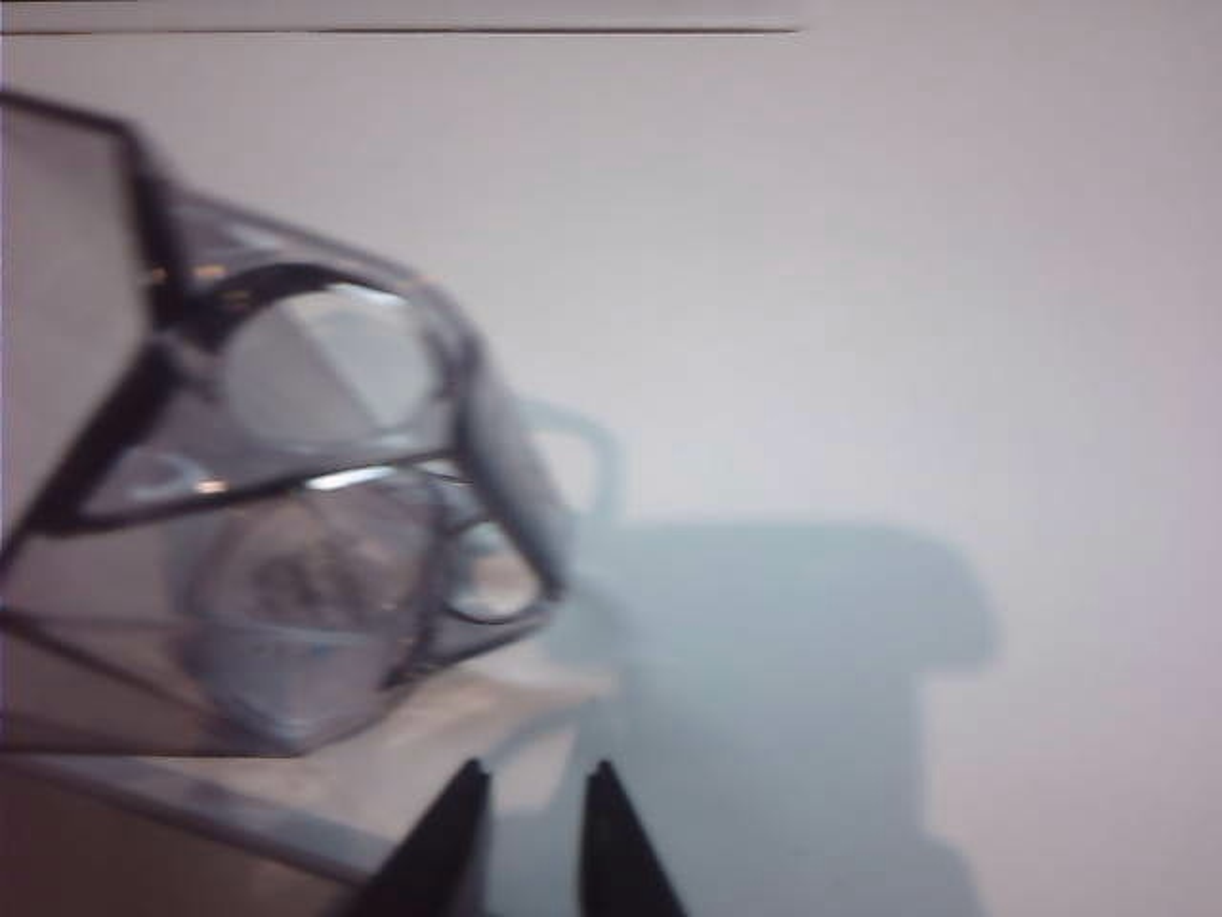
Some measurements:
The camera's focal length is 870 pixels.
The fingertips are 66 mm off the table.
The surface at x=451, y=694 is 0 mm above the table.
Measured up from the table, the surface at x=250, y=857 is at 20 mm.
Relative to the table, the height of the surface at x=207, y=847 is 20 mm.
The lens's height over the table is 165 mm.
